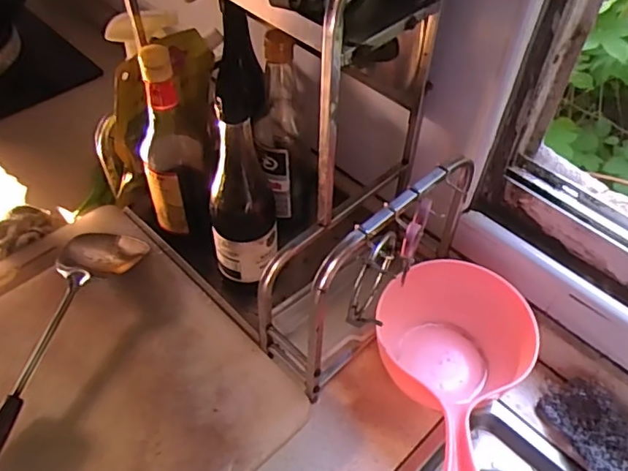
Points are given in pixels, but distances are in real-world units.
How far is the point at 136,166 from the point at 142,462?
31.6 centimetres

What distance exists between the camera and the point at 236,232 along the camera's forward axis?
567mm

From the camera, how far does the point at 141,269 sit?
0.65 m

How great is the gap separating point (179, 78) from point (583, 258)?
0.46 metres

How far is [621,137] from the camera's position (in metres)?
1.34

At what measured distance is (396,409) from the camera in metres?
0.58

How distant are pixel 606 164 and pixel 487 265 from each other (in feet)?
2.65

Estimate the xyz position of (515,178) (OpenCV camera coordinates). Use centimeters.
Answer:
(21.0, -5.9, 58.4)

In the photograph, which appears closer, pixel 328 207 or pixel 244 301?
pixel 328 207

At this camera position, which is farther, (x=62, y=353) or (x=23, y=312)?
(x=23, y=312)

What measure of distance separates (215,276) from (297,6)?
0.34 meters

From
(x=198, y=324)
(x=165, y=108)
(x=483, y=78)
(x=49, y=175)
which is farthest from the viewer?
(x=49, y=175)

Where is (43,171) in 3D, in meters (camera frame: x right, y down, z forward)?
(-0.374, -0.088, 0.773)

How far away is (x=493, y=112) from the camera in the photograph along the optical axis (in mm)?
519

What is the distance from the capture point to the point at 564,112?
4.779 ft

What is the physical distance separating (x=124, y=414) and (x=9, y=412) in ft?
0.34

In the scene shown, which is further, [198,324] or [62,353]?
[198,324]

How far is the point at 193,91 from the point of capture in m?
0.65

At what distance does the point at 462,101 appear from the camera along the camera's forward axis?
522mm

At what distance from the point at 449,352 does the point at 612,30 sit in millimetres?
840

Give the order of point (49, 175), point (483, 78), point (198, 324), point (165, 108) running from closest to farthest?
point (483, 78), point (165, 108), point (198, 324), point (49, 175)

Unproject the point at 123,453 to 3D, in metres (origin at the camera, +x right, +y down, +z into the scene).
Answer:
(-0.179, 0.204, 0.525)

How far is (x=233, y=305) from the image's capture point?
24.81 inches
